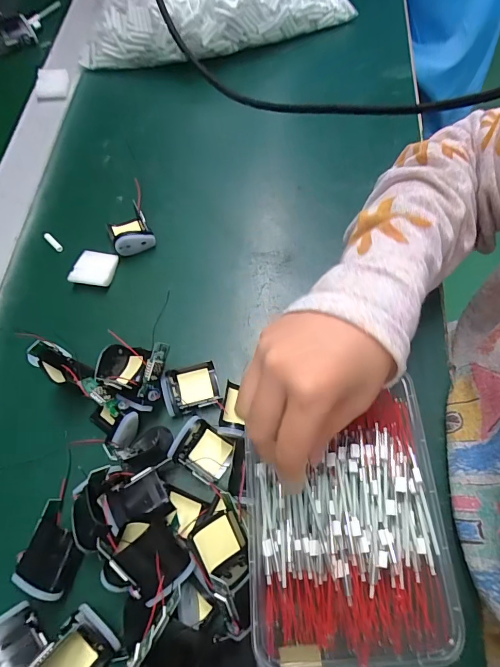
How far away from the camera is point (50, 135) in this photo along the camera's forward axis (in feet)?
1.525

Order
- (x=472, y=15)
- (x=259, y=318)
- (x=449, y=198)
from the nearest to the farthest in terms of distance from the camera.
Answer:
(x=449, y=198) → (x=259, y=318) → (x=472, y=15)

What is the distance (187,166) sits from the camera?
1.390 ft

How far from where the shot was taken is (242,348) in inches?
12.97

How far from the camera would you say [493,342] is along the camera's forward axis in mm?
255

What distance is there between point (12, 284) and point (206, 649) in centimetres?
32.8

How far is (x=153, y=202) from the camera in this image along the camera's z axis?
397 millimetres

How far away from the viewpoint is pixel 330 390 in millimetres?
178

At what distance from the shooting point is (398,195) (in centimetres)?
25.5

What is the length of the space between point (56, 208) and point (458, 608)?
455 millimetres

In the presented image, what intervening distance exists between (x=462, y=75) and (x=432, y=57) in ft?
0.327

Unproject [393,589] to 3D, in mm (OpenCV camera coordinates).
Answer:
(81, 144, 205)

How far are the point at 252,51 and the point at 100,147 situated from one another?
229 mm

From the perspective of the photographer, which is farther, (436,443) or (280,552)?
(436,443)

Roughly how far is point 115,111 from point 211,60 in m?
0.137

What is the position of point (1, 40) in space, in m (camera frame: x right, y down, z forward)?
(-0.295, -0.348, 0.498)

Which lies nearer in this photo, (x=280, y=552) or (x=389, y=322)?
(x=389, y=322)

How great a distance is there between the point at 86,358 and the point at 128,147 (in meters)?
0.241

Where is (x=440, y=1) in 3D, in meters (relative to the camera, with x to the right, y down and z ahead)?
(0.337, -0.582, 0.683)

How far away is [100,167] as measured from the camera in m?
0.427

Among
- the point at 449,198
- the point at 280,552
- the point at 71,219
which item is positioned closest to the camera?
the point at 280,552

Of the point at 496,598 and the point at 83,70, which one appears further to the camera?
the point at 83,70

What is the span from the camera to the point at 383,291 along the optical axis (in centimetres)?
20.3
